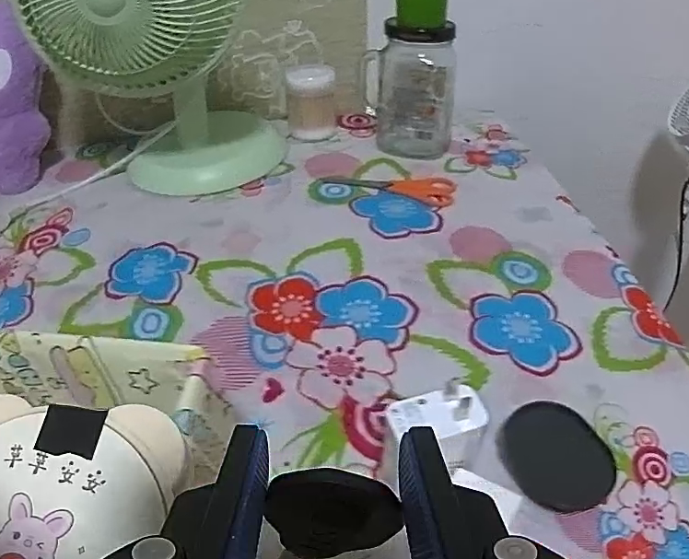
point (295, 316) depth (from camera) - 40 cm
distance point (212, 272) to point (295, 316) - 9 cm
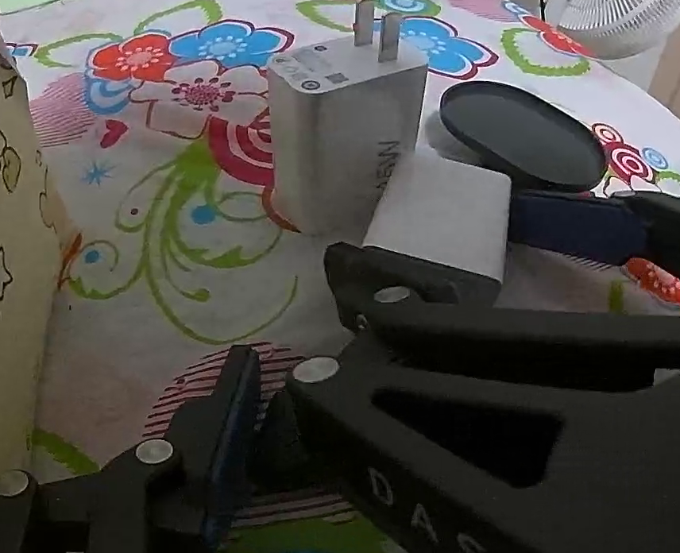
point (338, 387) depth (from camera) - 7 cm
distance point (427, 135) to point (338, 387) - 15 cm
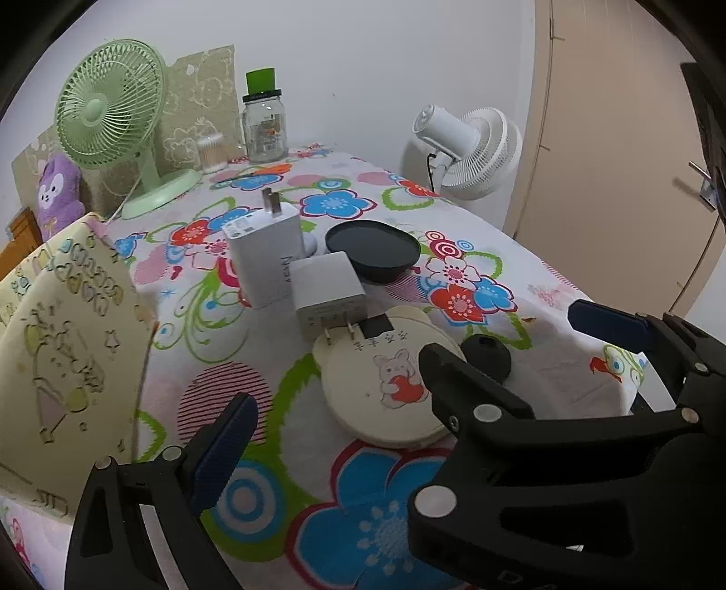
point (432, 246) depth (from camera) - 23 cm
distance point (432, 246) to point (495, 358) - 12 cm
